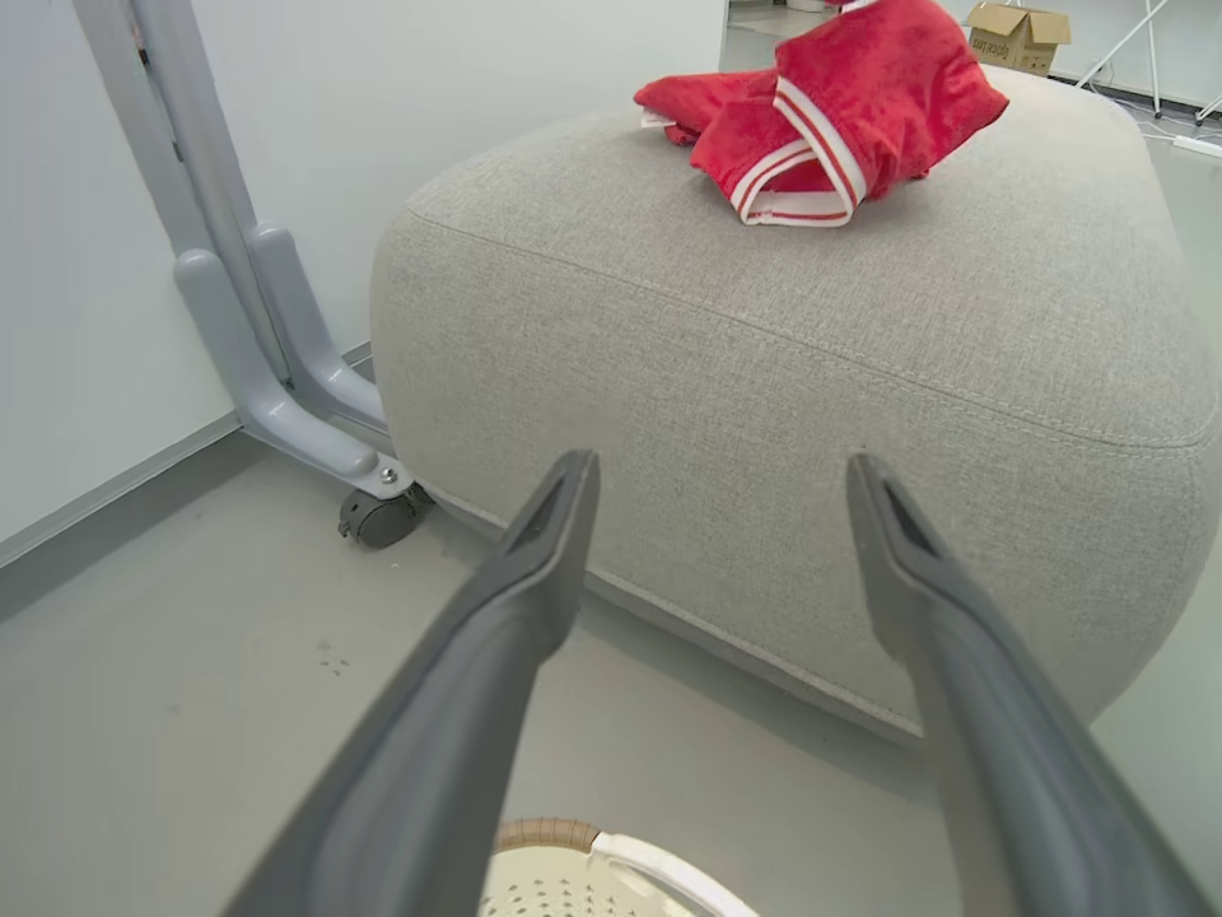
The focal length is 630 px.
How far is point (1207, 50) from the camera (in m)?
2.416
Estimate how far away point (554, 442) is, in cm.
39.2
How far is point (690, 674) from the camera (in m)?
0.520
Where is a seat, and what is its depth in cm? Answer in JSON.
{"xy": [772, 408], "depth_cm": 32.0}
